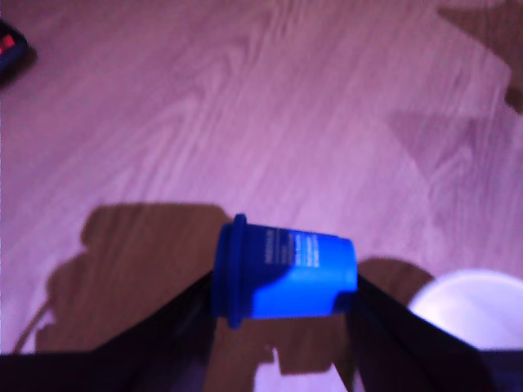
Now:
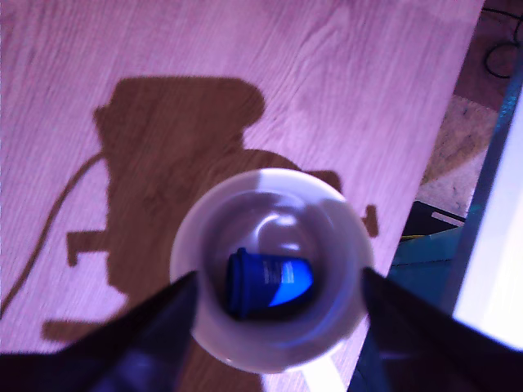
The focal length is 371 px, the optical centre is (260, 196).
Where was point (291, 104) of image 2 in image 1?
[427, 222]
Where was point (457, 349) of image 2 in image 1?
on the gripper
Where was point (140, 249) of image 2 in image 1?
[284, 345]
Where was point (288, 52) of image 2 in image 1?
[422, 176]
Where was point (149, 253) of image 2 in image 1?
[292, 351]
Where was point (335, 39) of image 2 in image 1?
[462, 171]
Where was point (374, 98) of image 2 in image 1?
[503, 225]
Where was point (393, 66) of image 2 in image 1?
[516, 199]
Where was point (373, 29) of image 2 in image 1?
[493, 167]
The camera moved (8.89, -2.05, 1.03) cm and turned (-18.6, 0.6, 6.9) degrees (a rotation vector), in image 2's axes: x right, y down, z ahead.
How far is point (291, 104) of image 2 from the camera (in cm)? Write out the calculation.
Same point in image 1: (427, 222)
Lens distortion: small
With the camera's turn undone = (427, 222) rotated by (18.6, -0.6, -6.9) degrees = (423, 79)
Shift in x = 423 - 291 = 132 px
Pixels from centre = 423 - 260 = 163 px
Depth = (focal length × move right - pixels from centre × move ahead) / shift = (371 × 8.89 - 163 × 1.03) / 132 = (3298.19 - 167.89) / 132 = 3130.3 / 132 = 23.7 cm
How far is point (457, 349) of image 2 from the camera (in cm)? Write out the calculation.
Same point in image 1: it moves with the camera, so can't triangulate
Estimated depth ≈ 7.8 cm
